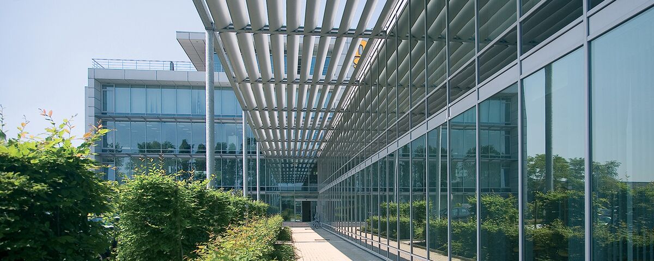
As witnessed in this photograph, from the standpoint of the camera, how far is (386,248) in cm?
1575

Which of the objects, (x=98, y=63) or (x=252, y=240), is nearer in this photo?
(x=252, y=240)

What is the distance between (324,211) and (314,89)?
2376 centimetres

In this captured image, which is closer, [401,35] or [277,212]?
[401,35]

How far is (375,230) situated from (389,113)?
13.8 feet

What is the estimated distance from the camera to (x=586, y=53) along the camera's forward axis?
5289 millimetres

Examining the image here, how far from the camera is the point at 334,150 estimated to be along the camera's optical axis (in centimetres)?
3053

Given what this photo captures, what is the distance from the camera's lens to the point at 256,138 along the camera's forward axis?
33.4m

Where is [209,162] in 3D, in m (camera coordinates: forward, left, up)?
(14.77, 3.15, -0.86)

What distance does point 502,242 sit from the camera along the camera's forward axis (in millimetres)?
7215

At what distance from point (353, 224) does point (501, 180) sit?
16.2 metres

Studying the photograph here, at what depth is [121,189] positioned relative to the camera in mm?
8102

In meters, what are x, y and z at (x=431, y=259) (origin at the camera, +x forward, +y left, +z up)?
(10.45, -1.98, -2.46)

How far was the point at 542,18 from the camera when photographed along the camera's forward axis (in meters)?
6.36

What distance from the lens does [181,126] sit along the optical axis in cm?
4359

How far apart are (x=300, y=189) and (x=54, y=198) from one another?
45.4 meters

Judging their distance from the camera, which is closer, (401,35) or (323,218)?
(401,35)

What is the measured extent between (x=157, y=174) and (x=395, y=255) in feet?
25.1

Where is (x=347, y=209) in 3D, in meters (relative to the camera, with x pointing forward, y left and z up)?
(25.52, -0.95, -3.68)

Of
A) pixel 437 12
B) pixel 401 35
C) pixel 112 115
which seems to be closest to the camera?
pixel 437 12

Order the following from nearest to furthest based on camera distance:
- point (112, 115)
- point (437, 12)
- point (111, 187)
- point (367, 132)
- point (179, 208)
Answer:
point (111, 187) < point (179, 208) < point (437, 12) < point (367, 132) < point (112, 115)

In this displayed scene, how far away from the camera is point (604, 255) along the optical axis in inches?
199

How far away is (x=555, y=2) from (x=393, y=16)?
6.78m
